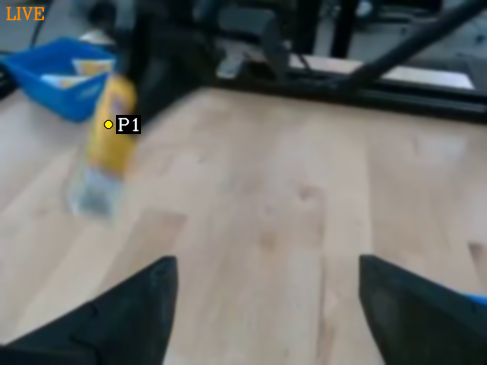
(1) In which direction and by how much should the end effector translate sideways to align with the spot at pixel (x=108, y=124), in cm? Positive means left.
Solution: 8.9
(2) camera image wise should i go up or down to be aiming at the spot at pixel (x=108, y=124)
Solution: up
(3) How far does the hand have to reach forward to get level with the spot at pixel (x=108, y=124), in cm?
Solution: 13.7
